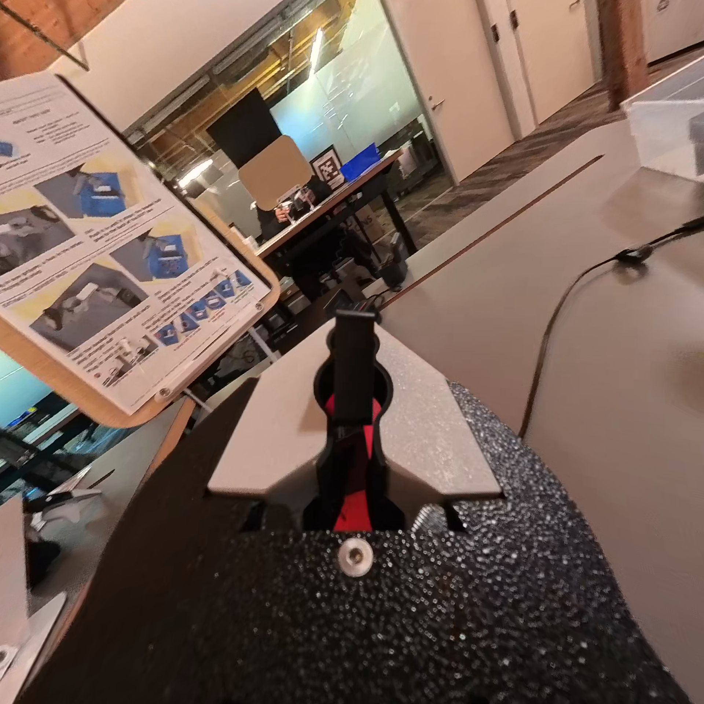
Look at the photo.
Q1. Which is more close to camera, the spot at (701,399) or the white table near (495,267)?
A: the white table near (495,267)
B: the spot at (701,399)
A1. B: the spot at (701,399)

Q2. depth of the spot at (195,242)
A: 486 mm
B: 301 mm
A2. A: 486 mm

Q3. Which is nearer to us in this shot, the spot at (493,366) or the instruction board near (95,236)?
A: the instruction board near (95,236)
B: the spot at (493,366)
A3. B: the spot at (493,366)

Q4. Which of these is closer to the viewer: the spot at (680,315) or the spot at (685,37)?
A: the spot at (685,37)
B: the spot at (680,315)
A4. B: the spot at (680,315)

Q5. Please compute the straight-line distance between the white table near (495,267) and the spot at (701,399).
A: 642 mm
B: 338 mm
A5. B: 338 mm

